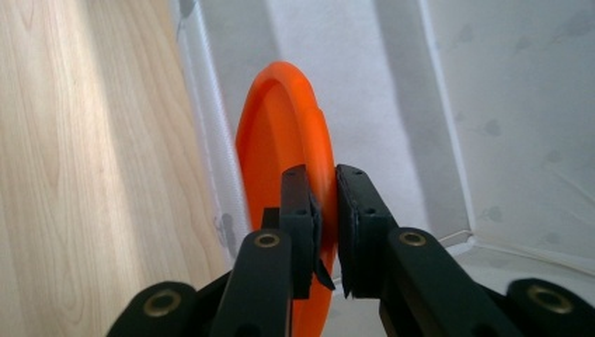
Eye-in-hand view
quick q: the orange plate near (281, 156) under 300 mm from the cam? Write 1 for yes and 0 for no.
1

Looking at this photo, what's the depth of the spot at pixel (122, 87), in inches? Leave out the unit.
11.1

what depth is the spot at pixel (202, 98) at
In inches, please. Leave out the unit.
4.8

